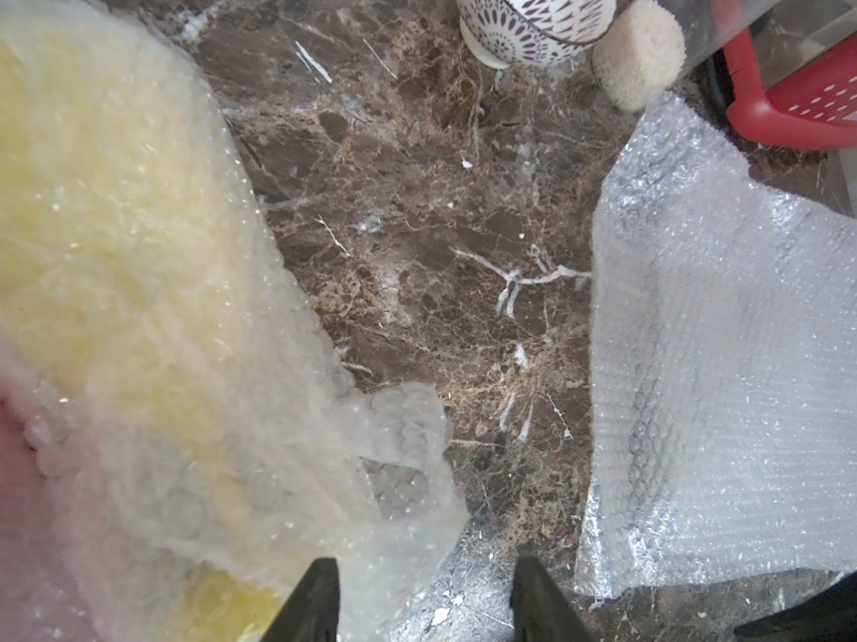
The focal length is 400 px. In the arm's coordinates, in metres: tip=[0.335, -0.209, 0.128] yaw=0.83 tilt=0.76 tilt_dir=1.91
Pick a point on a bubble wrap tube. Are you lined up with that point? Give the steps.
Bubble wrap tube: pixel (56, 186)
Going straight down, the gripper lands at: (327, 502)
Offset right in the picture ≈ -0.089 m
Offset up in the picture ≈ 0.090 m
Picture right, in the arm's axes = (cos(yaw), sin(yaw)) = (cos(0.83), sin(0.83)) = (0.675, 0.738)
Picture up, in the arm's axes = (-sin(yaw), cos(yaw)) = (-0.738, 0.675)
Move = offset right × picture right + offset up × picture up = -0.089 × (0.675, 0.738) + 0.090 × (-0.738, 0.675) = (-0.126, -0.005) m
New position = tip + move = (0.335, -0.209) + (-0.126, -0.005) = (0.209, -0.214) m
Distance to move = √((-0.126)² + (-0.005)²) = 0.126 m
Lined up (within 0.02 m)? 0.126 ≥ 0.02, so no
